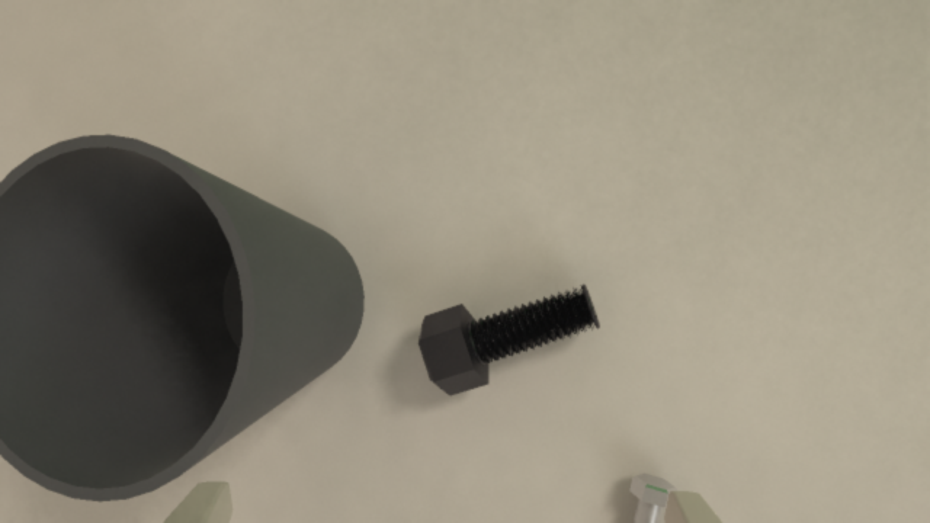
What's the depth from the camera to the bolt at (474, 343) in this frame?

The distance from the camera to the bolt at (474, 343) is 19.8 centimetres.

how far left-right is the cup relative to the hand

Measured left/right from the fingertips, the cup sits 10.4 centimetres left.

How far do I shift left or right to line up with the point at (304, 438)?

Measured left/right from the fingertips, the point at (304, 438) sits 5.9 centimetres left.

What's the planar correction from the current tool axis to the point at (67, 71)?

You point straight at the point at (67, 71) after moving 17.0 centimetres left and 6.0 centimetres up.

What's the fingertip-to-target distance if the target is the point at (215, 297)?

Right now, the point at (215, 297) is 15.9 centimetres from the gripper tips.

